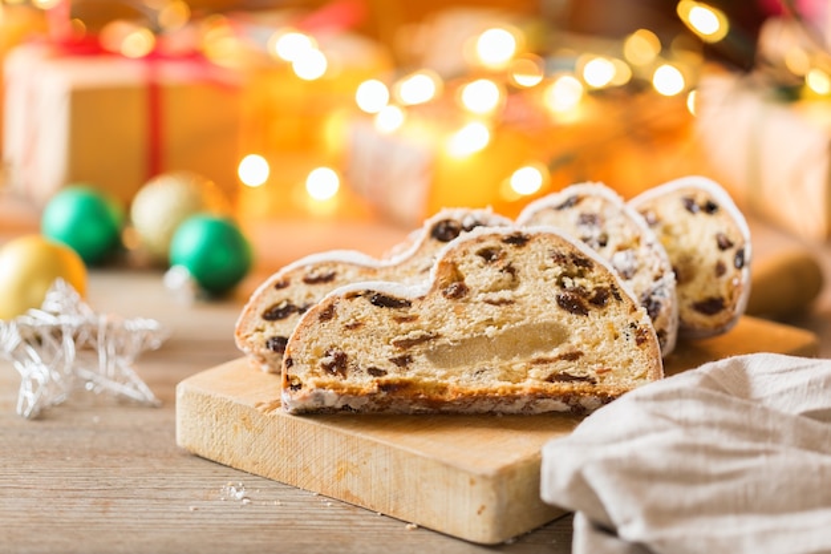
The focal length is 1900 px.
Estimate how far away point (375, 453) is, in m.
0.611
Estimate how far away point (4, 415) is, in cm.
70.0
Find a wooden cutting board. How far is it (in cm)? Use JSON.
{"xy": [410, 449], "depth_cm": 60.3}
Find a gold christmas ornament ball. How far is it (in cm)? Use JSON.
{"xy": [171, 209], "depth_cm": 91.2}
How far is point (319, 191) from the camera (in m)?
1.088
